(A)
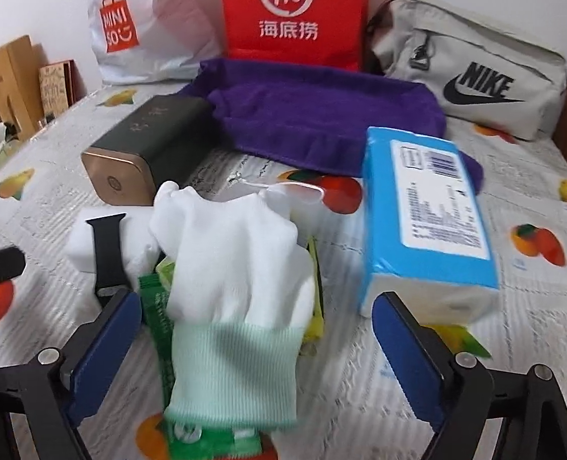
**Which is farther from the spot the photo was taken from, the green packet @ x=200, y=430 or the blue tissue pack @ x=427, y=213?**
the blue tissue pack

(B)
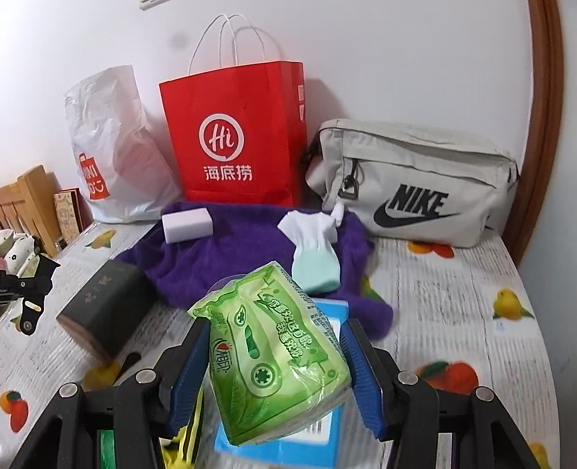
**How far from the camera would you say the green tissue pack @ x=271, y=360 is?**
about 9.6 cm

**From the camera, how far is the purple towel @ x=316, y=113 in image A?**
about 39.0 cm

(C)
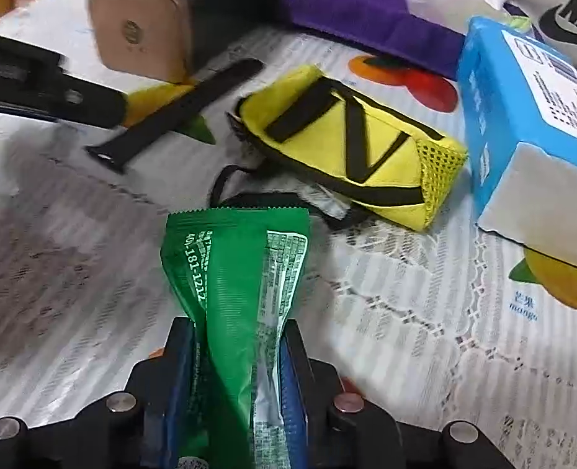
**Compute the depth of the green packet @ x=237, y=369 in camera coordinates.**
about 10.4 cm

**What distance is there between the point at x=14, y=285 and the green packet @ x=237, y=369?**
about 10.5 cm

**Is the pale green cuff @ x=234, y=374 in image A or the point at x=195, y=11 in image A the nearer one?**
the pale green cuff @ x=234, y=374 in image A

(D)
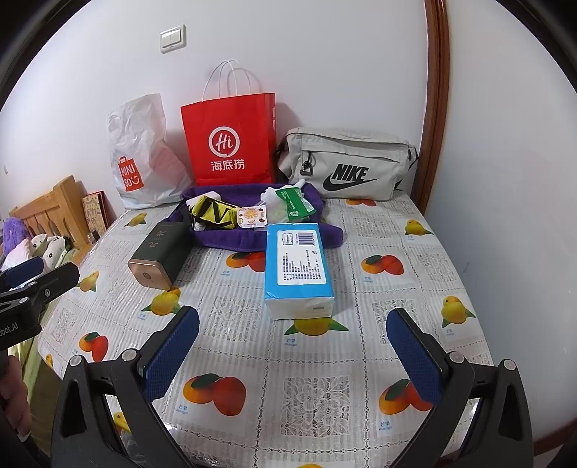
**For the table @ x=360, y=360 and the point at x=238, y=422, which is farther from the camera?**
the table @ x=360, y=360

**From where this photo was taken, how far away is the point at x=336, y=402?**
about 21.1 cm

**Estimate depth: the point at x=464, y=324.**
about 27.0 cm

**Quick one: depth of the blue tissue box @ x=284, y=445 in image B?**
about 15.0 cm

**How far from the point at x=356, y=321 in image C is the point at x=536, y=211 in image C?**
about 10.1 cm

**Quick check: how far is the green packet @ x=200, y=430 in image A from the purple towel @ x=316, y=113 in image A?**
about 37.4 cm

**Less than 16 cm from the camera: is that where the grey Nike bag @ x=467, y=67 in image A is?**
no

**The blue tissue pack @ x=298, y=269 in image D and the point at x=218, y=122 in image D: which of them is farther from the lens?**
the point at x=218, y=122 in image D

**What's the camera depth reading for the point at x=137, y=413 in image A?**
about 15.2 cm

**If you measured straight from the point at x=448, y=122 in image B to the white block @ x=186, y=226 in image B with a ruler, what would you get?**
about 51.9 cm

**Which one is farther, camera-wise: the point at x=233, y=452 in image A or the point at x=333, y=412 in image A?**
the point at x=333, y=412 in image A

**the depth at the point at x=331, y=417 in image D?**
about 19.6 cm

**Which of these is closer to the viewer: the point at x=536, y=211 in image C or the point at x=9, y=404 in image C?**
the point at x=9, y=404 in image C

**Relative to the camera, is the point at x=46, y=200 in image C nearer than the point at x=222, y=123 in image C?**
yes

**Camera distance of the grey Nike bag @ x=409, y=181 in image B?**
about 38.1 cm

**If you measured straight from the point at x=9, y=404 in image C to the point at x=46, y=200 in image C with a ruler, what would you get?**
about 10.0 cm

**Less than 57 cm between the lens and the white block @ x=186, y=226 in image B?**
yes

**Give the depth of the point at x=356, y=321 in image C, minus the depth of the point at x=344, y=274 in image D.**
-23.7 cm

